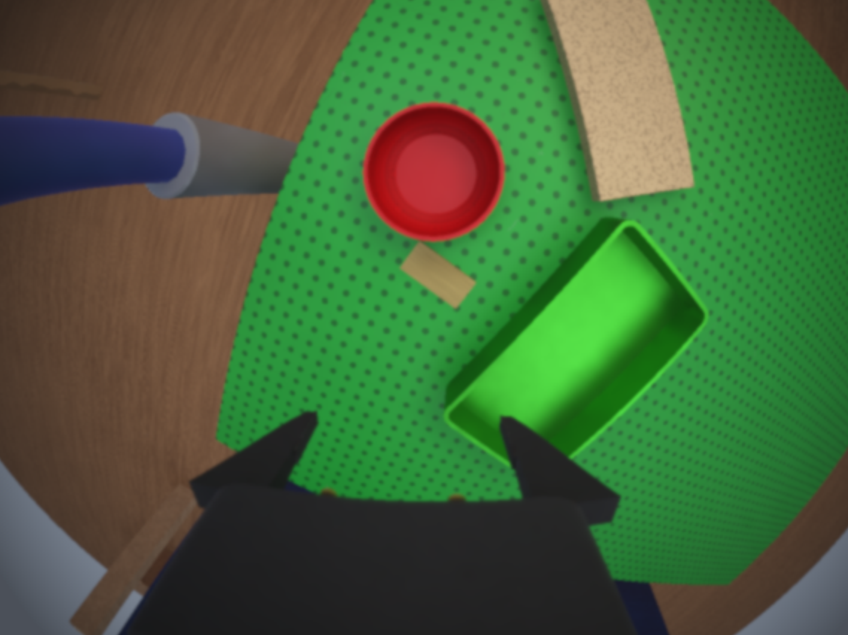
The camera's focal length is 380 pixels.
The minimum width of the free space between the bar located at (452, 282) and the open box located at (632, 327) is 4 cm.
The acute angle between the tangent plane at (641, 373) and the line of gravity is 0 degrees.
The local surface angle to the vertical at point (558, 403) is 90 degrees.
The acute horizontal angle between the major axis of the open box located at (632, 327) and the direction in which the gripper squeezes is 51 degrees.
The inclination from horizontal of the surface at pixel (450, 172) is 0 degrees.
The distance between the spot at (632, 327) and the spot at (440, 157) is 24 cm.
